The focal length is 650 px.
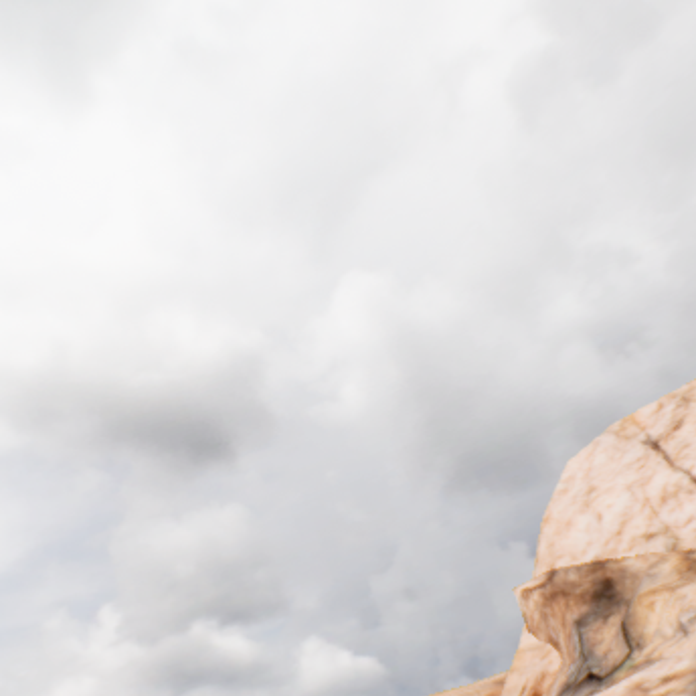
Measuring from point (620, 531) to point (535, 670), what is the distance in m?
8.48

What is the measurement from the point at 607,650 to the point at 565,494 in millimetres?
12250

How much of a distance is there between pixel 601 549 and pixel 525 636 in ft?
20.6

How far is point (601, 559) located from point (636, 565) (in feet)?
11.5

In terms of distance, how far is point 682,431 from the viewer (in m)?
36.7

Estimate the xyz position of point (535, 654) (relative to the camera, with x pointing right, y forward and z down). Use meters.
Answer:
(9.49, 33.96, 16.00)

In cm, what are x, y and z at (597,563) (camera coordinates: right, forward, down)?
(1234, 3350, 1098)

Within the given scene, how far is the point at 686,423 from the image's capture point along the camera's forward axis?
121 ft

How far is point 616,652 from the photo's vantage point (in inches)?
1100

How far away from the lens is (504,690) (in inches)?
1335

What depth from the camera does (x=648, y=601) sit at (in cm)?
2719

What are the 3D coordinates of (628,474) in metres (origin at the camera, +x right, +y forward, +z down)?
(15.24, 37.27, 7.17)

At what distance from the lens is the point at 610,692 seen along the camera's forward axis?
582 inches

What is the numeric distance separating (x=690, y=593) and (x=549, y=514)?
13.9 metres

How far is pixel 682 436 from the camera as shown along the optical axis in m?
36.5

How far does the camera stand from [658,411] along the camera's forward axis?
1550 inches

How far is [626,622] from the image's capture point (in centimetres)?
2803
